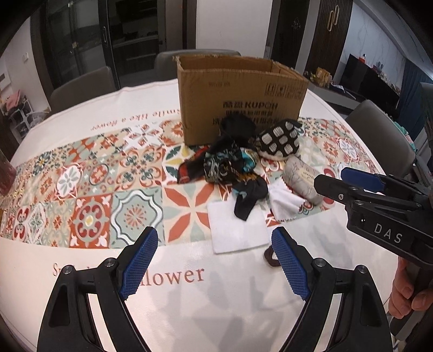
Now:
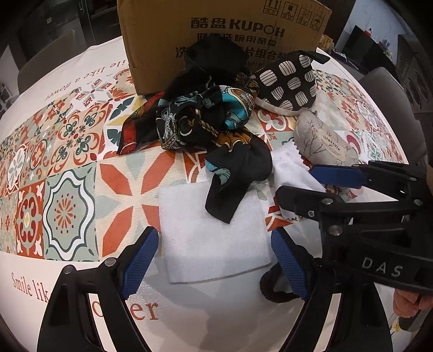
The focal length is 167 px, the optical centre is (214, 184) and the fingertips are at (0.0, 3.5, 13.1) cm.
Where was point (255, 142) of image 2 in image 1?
[259, 179]
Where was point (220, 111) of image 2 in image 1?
[241, 162]
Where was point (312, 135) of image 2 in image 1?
[292, 172]
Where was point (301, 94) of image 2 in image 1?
[288, 146]
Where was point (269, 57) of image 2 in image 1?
[268, 122]
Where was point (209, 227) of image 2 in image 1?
[235, 223]
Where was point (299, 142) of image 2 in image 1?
[285, 177]
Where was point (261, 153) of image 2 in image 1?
[262, 185]
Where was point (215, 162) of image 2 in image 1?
[238, 189]
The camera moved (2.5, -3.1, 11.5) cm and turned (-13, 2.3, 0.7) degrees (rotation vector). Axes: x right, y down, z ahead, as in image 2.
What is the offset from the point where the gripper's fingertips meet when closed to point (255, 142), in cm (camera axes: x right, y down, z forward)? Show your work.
In image 1: (259, 179)
Lens distortion: small
Corrected for the turn = (259, 179) rotated by (13, -2.3, -0.7) degrees = (253, 140)
Parallax in x = 253 - 255 = -2 px, too small to triangulate
Depth ≈ 12.9 cm
Right of the camera ≈ 3.3 cm
Down from the camera ≈ -3.4 cm
From the fingertips = (right, down, depth) - fingertips = (3.3, -3.4, 12.9) - (0.0, 3.5, 13.1) = (3.3, -6.9, -0.2) cm
Between the fingers? no
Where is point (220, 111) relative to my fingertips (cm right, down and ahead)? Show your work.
In image 1: (241, 162)
Lens distortion: small
Corrected for the turn = (241, 162) rotated by (13, -2.3, -0.7) degrees = (235, 121)
Parallax in x = 235 - 220 = 15 px
Pixels from centre = 235 - 214 = 21 px
Depth = (focal length × move right - pixels from centre × move ahead) / parallax = (167 × 2.5 - 21 × 11.5) / 15 = (417.5 - 241.5) / 15 = 176 / 15 = 11.7 cm
Right of the camera ≈ 0.5 cm
Down from the camera ≈ -5.5 cm
From the fingertips = (right, down, depth) - fingertips = (0.5, -5.5, 11.7) - (0.0, 3.5, 13.1) = (0.5, -9.0, -1.4) cm
Between the fingers? no
